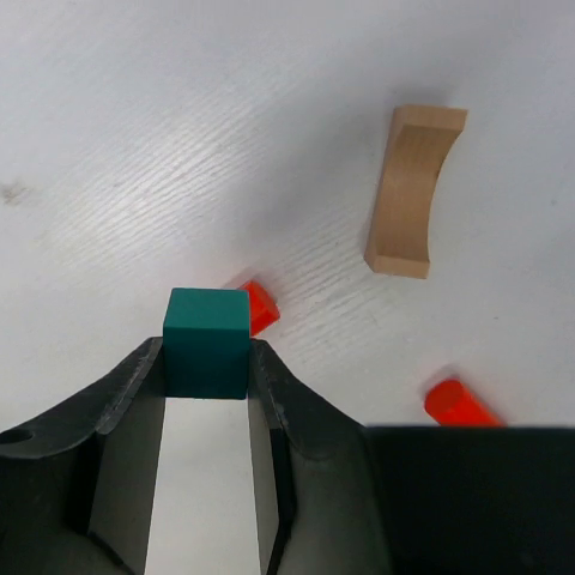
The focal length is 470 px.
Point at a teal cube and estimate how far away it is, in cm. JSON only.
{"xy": [207, 340], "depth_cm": 13.4}
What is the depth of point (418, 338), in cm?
25.0
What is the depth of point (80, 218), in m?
0.245
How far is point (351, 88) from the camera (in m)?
0.214
